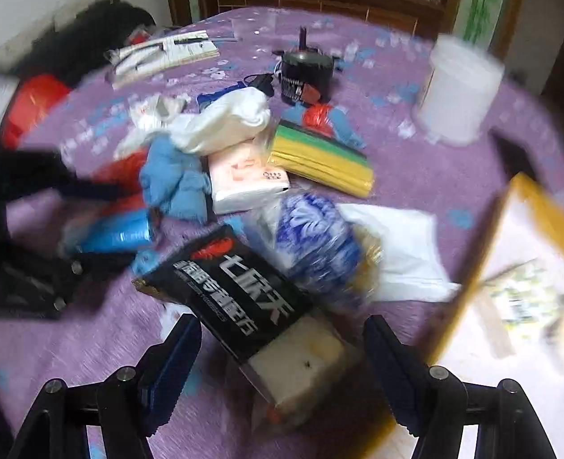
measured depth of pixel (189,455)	10.7cm
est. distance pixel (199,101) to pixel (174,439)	28.9cm
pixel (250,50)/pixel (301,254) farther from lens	pixel (250,50)
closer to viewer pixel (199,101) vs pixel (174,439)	pixel (174,439)
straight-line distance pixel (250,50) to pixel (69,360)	47.4cm
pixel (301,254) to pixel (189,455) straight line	13.0cm
